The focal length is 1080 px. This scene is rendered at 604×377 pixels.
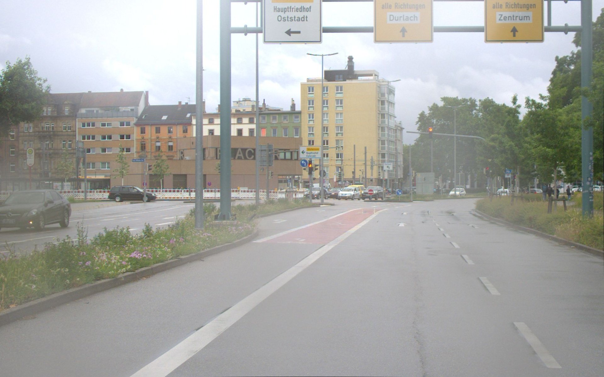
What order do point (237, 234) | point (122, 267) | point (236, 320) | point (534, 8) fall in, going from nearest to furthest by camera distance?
point (236, 320) → point (122, 267) → point (237, 234) → point (534, 8)

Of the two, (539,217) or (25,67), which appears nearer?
(539,217)

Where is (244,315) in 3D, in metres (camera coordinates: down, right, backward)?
(1.41, -0.61, -11.71)

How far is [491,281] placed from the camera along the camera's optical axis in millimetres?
16823

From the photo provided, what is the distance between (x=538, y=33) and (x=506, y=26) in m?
0.96

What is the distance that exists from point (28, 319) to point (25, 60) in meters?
63.7

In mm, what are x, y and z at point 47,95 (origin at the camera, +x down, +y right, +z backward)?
(-5984, -17012, -72619)

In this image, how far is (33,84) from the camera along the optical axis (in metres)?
72.3

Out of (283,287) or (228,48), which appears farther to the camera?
(228,48)

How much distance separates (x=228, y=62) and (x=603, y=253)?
12.7 m

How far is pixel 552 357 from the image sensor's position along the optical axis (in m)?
9.51

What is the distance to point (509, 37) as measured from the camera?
31649mm

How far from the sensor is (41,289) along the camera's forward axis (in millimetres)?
11687

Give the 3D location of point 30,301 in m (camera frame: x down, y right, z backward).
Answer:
(1.21, -2.83, -11.30)

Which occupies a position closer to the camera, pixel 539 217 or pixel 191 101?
pixel 191 101

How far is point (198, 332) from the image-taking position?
10.4 meters

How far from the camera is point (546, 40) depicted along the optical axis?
31.6 m

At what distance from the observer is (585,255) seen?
2407cm

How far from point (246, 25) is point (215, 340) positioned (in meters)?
22.9

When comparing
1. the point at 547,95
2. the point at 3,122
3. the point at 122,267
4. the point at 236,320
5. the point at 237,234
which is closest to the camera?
the point at 236,320

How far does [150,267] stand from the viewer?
653 inches

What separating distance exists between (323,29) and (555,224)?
389 inches

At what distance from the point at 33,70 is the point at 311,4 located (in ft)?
143
